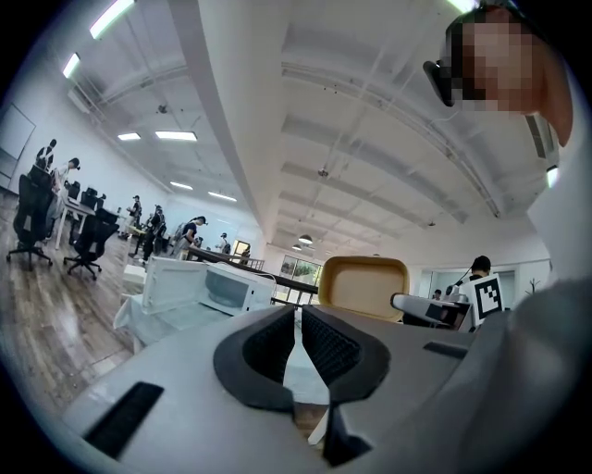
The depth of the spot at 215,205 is 5.64 m.
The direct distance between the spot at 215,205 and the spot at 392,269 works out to 6.77 m.
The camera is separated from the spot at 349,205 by 4.83 m.
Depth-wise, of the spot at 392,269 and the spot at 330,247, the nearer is the spot at 392,269.
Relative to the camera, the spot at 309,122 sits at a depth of 2.24 m.
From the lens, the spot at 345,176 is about 3.53 m away.
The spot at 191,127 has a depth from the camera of 2.60 m.
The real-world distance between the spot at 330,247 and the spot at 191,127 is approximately 6.98 m.
